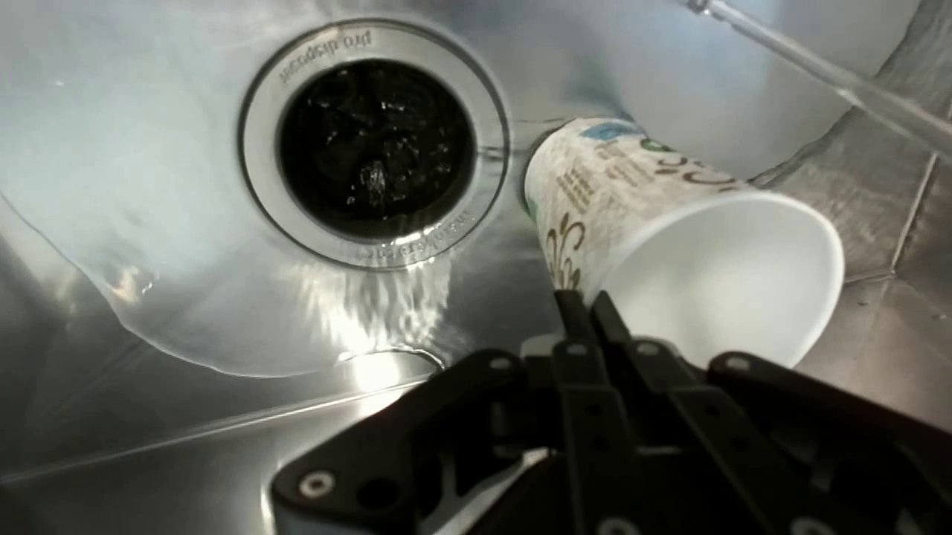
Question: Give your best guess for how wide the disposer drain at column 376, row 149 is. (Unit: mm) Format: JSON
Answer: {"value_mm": 117}

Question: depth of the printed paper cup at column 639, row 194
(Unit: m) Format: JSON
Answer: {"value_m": 0.161}

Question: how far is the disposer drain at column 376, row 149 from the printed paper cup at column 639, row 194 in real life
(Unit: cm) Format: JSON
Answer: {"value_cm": 14.0}

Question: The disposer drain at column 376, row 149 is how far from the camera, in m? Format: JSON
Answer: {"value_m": 0.257}

